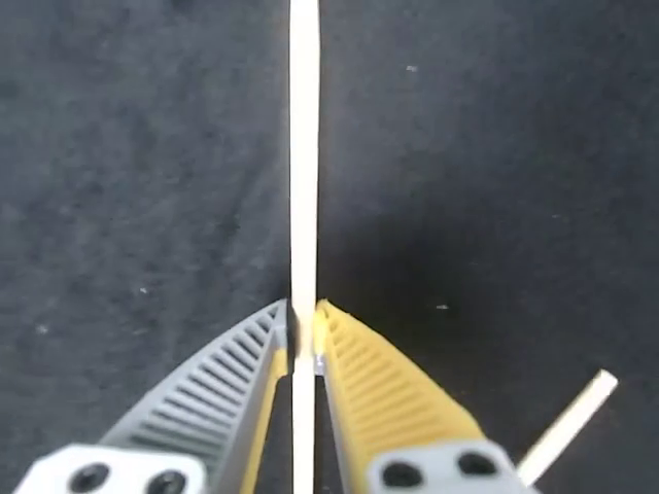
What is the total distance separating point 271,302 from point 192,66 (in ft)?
0.223

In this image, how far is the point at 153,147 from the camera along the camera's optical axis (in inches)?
4.83

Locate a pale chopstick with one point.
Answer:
[303, 154]

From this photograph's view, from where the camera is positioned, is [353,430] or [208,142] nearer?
[353,430]

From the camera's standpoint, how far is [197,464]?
0.241ft

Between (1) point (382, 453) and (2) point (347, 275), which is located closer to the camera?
(1) point (382, 453)

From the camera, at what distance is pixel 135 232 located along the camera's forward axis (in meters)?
0.131

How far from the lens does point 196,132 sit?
0.399 feet

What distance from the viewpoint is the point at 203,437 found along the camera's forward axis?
8.4 centimetres

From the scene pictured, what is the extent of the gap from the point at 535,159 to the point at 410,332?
63 millimetres

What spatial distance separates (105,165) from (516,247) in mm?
117

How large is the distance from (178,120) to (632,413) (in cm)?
17.0

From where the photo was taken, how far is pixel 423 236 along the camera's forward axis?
13.6cm

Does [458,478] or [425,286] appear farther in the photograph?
[425,286]

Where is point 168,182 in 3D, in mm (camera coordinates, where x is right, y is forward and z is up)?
(-40, 126, 16)

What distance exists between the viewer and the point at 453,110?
123 mm

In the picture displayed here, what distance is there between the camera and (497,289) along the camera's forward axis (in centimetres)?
14.1

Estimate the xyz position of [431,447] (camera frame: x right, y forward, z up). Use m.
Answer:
(0.019, 0.078, -0.034)
